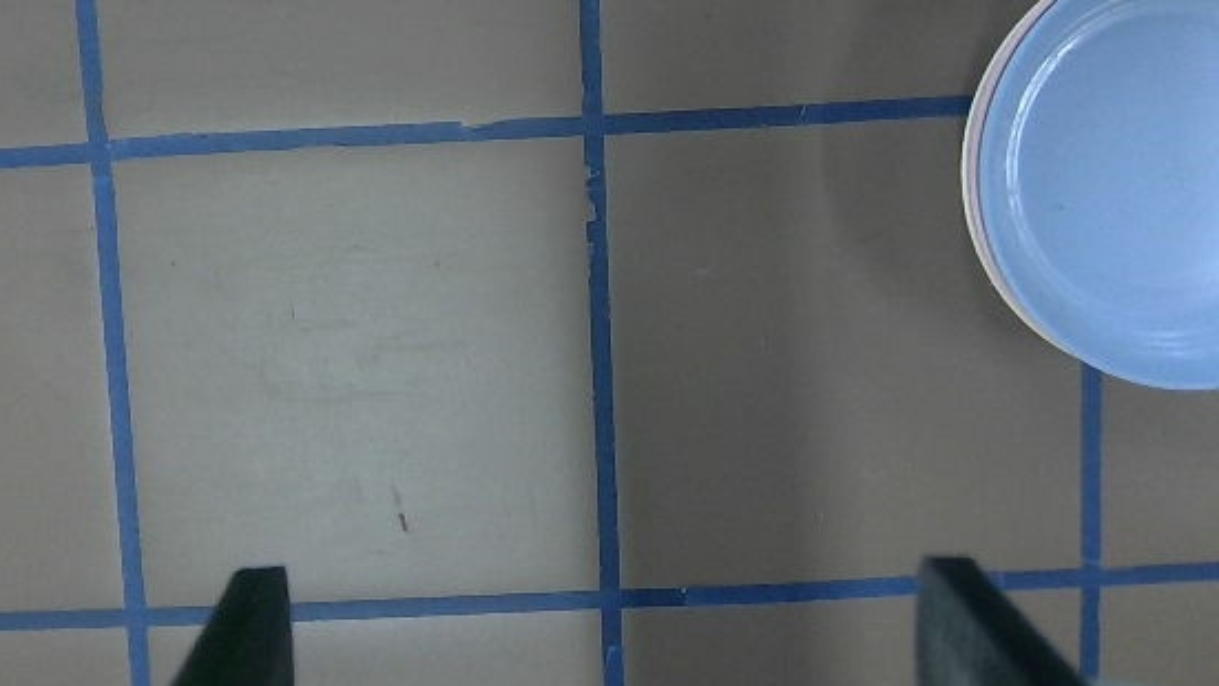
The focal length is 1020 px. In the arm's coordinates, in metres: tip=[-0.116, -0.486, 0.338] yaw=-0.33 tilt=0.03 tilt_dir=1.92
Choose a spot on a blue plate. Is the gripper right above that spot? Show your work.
Blue plate: pixel (1098, 133)
Where the gripper would land: (554, 273)
Offset right in the picture ≈ 0.260 m
Offset up in the picture ≈ 0.065 m
Picture right, in the arm's axes = (cos(yaw), sin(yaw)) = (cos(-0.33), sin(-0.33)) = (0.946, -0.324)
Picture up, in the arm's axes = (-sin(yaw), cos(yaw)) = (0.324, 0.946)
Move = offset right * picture right + offset up * picture up = 0.260 * (0.946, -0.324) + 0.065 * (0.324, 0.946) = (0.267, -0.023) m
Goal = tip + move = (-0.116, -0.486) + (0.267, -0.023) = (0.151, -0.509) m
Distance to move = sqrt(0.267^2 + (-0.023)^2) = 0.268 m
Lined up (within 0.02 m)? 0.268 >= 0.02, so no
